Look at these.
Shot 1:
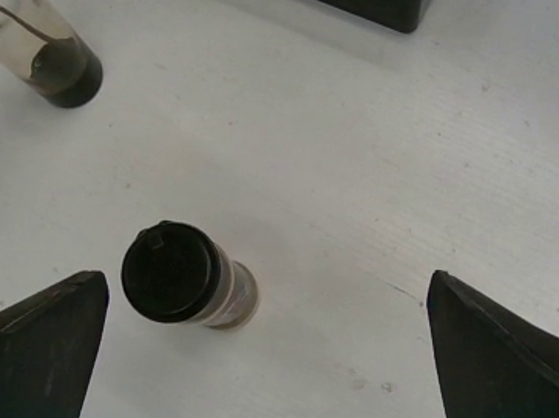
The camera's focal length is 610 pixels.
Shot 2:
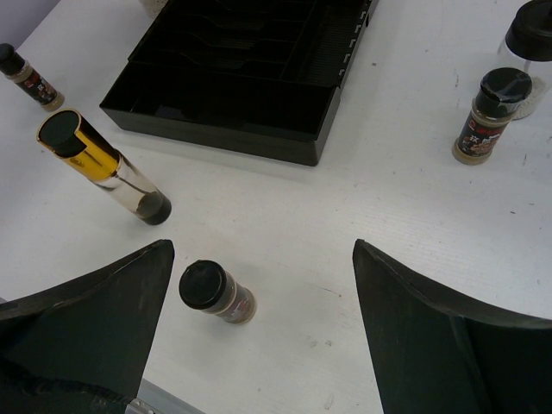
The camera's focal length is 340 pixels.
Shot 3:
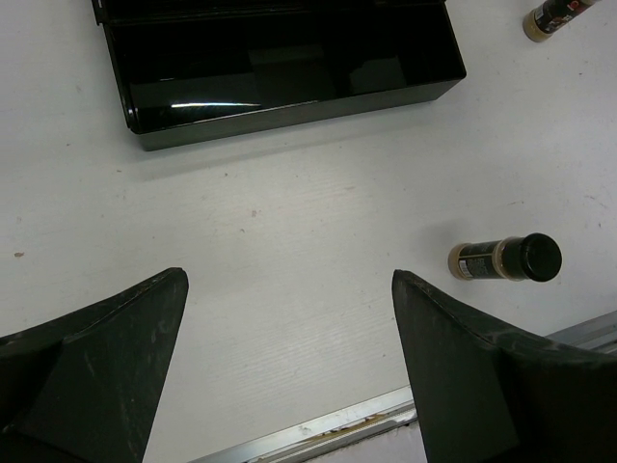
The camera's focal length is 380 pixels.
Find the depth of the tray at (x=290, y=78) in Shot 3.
About 15.1 inches.

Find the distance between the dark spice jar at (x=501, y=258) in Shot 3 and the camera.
Somewhere near 13.0 inches.

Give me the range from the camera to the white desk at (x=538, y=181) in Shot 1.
It's roughly 13.2 inches from the lens.

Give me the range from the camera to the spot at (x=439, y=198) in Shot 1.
13.4 inches.

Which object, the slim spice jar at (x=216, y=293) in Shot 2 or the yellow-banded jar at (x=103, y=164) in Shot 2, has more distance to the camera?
The yellow-banded jar, it's more distant.

